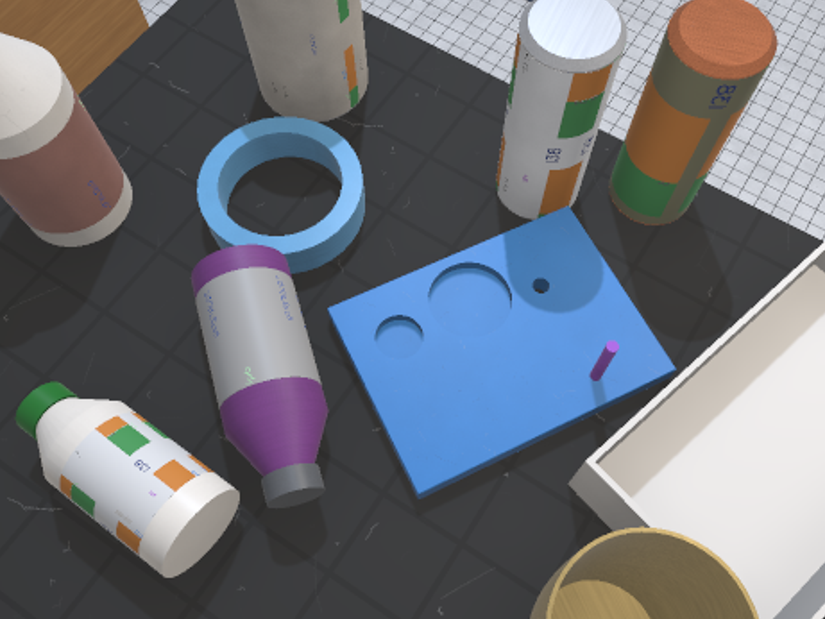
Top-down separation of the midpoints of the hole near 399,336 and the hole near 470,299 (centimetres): 5 cm
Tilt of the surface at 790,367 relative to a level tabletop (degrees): 0 deg
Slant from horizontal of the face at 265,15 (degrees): 90 deg
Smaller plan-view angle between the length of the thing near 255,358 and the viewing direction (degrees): 15 deg
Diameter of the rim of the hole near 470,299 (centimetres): 5 cm
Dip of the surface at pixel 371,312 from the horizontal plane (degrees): 0 deg
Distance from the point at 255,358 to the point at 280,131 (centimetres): 17 cm
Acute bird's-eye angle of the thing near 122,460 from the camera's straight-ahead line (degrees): 52 deg
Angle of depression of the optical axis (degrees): 63 deg
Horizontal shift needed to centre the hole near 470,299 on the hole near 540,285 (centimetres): 4 cm
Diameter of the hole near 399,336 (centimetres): 3 cm
